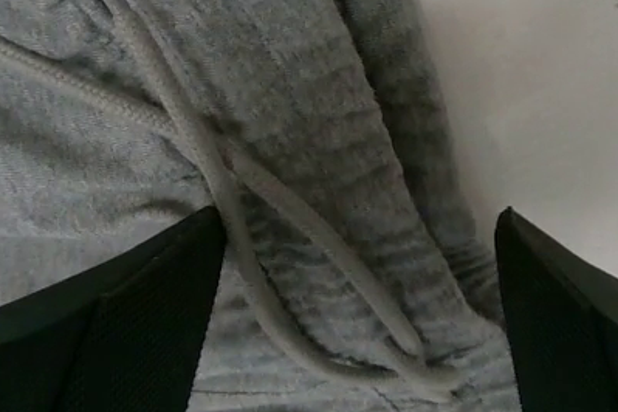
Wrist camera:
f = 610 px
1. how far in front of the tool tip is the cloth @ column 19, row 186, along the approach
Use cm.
1.1 cm.
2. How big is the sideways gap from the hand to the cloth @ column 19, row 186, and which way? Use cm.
Left by 8.9 cm.
